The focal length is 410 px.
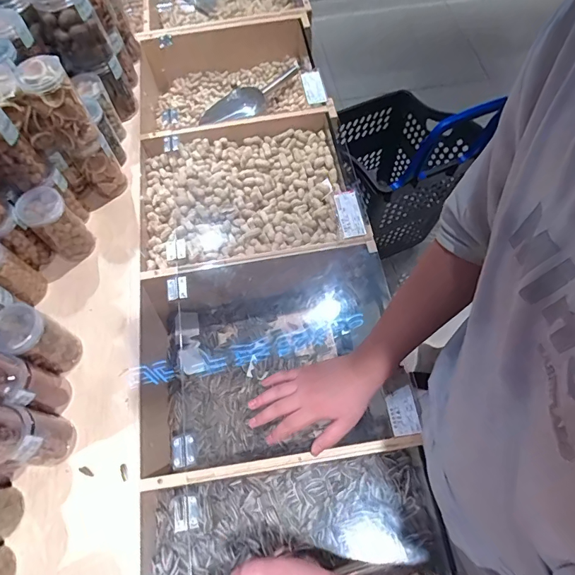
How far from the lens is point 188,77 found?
1084 mm

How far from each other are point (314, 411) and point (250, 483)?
0.506ft

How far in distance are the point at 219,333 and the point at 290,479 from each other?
31.8 cm

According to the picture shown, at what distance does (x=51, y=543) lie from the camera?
0.536m

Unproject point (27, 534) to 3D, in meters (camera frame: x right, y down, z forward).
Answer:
(-0.341, 0.324, 0.543)

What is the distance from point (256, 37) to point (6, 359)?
909 millimetres

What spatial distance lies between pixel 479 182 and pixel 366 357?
10.04 inches

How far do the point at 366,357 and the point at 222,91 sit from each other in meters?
0.872

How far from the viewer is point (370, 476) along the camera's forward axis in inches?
23.26

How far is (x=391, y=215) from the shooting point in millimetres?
1375

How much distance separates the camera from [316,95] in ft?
2.888

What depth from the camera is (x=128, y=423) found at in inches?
23.46

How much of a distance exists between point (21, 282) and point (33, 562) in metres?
0.391

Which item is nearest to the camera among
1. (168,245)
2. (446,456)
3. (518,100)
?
(518,100)

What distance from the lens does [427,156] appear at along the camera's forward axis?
1037 mm

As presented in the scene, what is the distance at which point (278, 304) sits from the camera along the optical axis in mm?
827

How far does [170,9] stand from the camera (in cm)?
110.1

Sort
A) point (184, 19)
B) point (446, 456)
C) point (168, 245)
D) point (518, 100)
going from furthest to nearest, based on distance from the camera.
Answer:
point (184, 19), point (168, 245), point (446, 456), point (518, 100)

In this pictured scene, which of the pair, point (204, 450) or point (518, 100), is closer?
point (518, 100)

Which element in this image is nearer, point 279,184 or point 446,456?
point 446,456

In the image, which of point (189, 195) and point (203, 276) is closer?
point (203, 276)

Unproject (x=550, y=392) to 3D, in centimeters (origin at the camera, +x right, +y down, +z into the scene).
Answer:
(17.4, 6.9, 27.4)

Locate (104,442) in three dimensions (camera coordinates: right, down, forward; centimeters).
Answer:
(-25.9, 22.0, 58.6)
